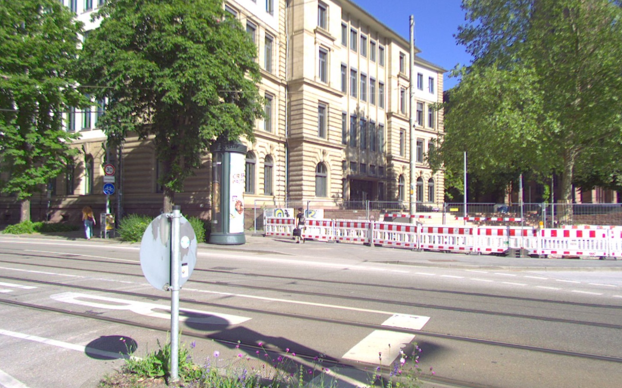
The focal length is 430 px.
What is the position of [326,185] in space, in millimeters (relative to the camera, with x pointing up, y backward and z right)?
(731, -36407, 1290)

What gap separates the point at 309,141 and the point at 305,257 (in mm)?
19413

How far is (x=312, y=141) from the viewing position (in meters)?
34.2

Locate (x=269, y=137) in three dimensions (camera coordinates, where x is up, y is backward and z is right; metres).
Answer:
(4.06, -32.13, -3.12)

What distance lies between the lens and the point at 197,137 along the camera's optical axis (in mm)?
19178

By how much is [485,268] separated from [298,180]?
875 inches

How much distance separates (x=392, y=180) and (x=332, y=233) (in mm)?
22666

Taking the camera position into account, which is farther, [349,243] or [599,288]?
[349,243]

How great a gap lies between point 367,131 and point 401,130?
6.84 metres

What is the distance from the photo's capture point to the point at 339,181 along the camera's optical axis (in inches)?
1478

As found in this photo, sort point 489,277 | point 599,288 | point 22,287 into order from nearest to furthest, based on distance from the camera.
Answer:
point 22,287 < point 599,288 < point 489,277

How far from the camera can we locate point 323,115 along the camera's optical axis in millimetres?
36551

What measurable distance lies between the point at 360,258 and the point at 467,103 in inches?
703

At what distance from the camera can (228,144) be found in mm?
18791

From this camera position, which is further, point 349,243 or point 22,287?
point 349,243

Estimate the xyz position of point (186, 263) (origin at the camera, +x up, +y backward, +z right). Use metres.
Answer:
(-1.97, -12.51, -3.63)

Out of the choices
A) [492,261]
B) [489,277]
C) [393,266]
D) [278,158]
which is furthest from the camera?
[278,158]

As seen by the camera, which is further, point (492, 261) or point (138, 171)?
point (138, 171)

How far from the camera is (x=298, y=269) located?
449 inches

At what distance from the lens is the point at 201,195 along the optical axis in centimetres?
2634

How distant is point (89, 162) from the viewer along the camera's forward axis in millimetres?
32692

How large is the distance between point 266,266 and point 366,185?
35.9 m

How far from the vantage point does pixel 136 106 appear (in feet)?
67.5
